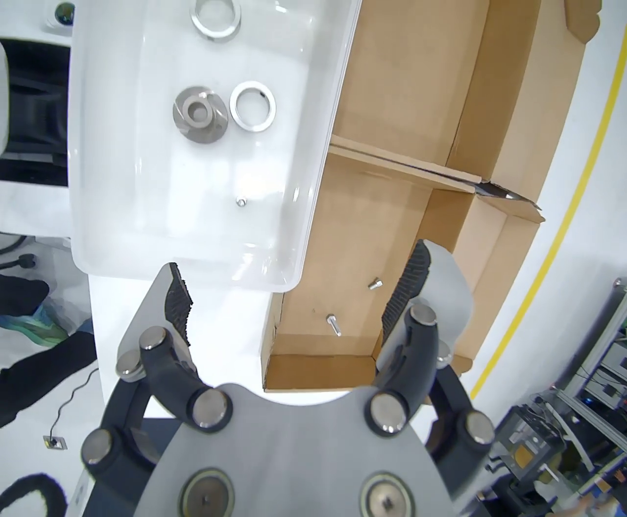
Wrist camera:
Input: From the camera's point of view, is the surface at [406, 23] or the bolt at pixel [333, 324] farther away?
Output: The bolt at pixel [333, 324]
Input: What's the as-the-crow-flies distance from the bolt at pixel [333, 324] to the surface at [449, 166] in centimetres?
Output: 29.3 cm
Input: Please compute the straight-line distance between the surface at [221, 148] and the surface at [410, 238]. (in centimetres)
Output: 29.4 cm
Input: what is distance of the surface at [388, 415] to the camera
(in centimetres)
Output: 5.4 cm
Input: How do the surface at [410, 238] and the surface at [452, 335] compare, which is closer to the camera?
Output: The surface at [452, 335]
